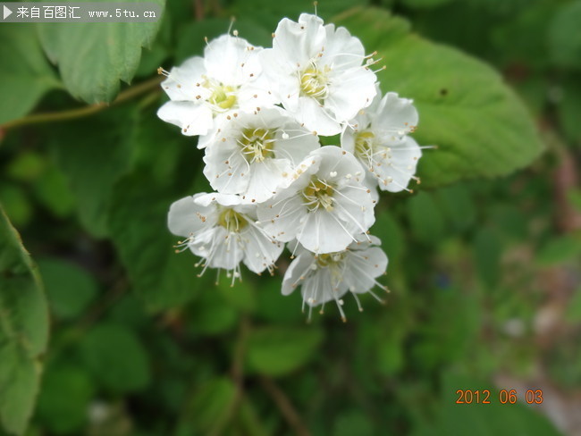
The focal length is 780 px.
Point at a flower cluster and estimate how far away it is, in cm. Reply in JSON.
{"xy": [290, 155], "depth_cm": 10.0}
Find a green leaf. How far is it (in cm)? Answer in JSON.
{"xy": [450, 103], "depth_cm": 11.4}
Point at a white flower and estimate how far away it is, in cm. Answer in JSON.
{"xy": [318, 73], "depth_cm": 10.4}
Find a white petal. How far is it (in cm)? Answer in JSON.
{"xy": [187, 117], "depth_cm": 10.0}
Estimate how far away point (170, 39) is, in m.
0.123
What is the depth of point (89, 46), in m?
0.102
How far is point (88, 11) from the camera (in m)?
0.103
